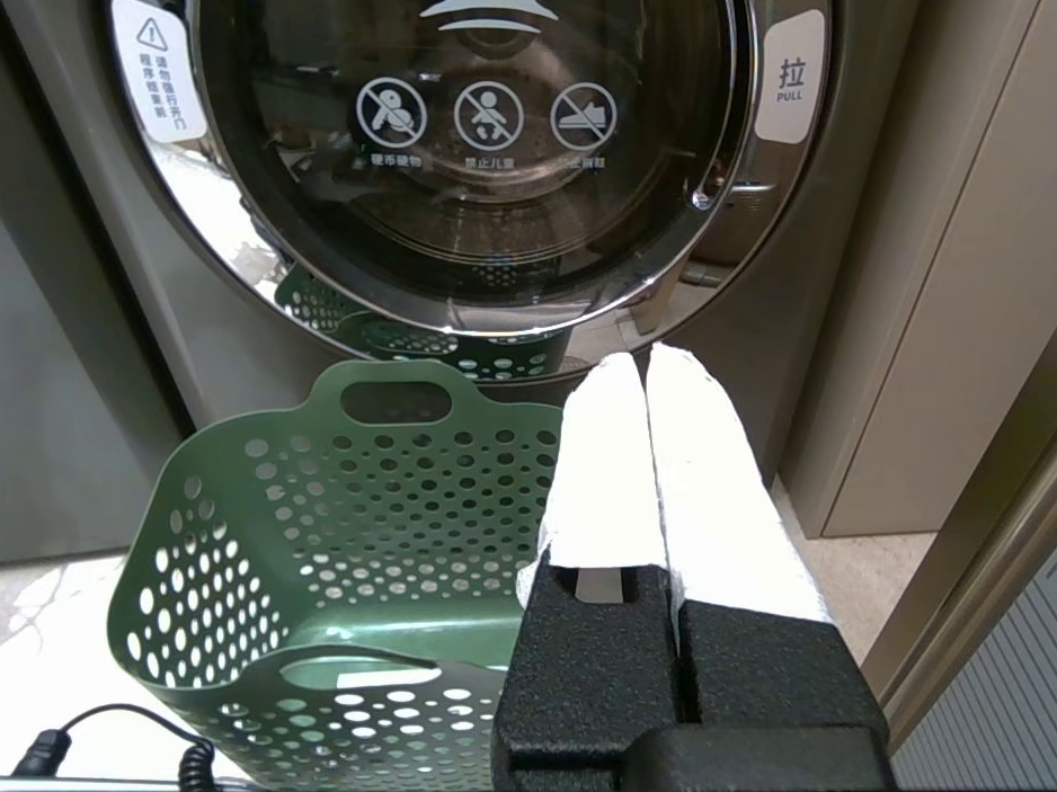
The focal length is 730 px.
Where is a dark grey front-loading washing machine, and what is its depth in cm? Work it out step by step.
Position in the image: (507, 185)
Edges: (112, 234), (845, 234)
Apparent size = 845 - 112 = 733 px
Real size ≈ 65.6 cm
Depth = focal length · real size / apparent size = 730 · 65.6 / 733 = 65.3 cm
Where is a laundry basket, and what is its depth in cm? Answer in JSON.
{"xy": [317, 611], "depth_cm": 82.8}
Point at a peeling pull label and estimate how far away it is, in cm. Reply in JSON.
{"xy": [152, 38], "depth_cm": 50.5}
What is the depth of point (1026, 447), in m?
0.415
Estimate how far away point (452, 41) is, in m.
0.531
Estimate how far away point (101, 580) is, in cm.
88.4
